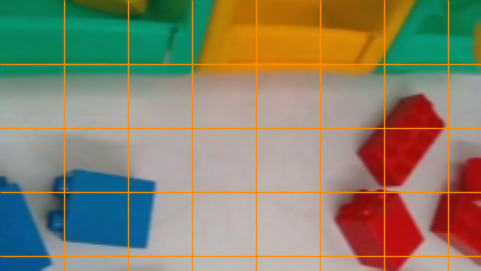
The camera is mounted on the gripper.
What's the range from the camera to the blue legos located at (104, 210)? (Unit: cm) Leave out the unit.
20.7
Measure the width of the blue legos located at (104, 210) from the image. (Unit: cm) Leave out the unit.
3.9
